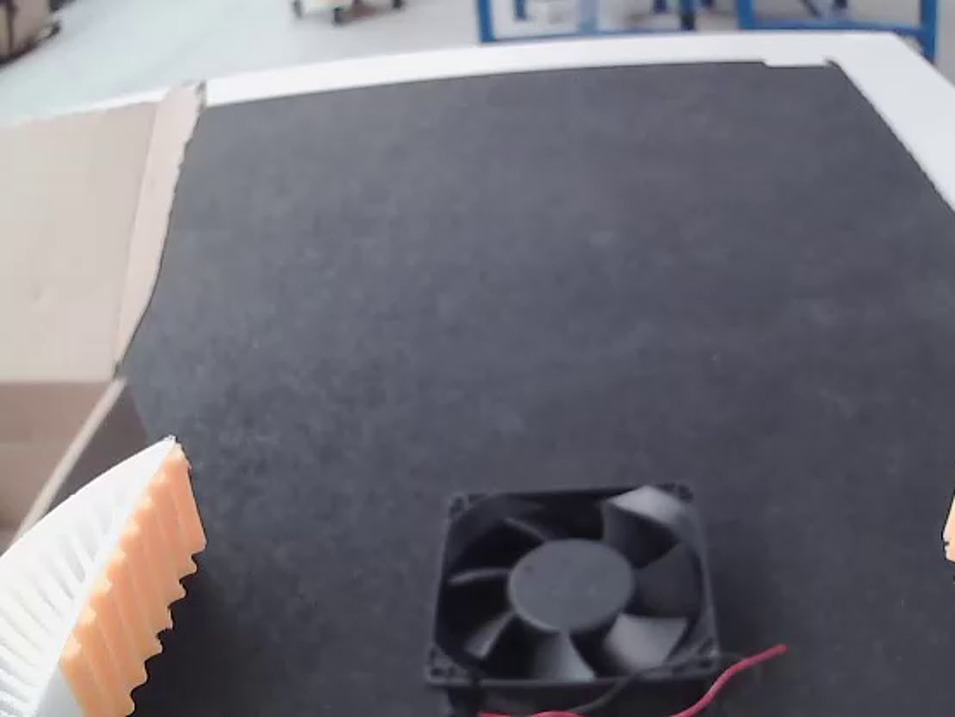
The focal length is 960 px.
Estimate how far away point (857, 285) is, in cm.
52.3
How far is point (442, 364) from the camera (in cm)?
48.6
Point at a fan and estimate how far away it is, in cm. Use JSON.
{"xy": [580, 586], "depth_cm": 31.0}
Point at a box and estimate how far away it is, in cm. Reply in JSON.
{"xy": [87, 178], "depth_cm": 35.6}
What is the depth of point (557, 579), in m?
0.313
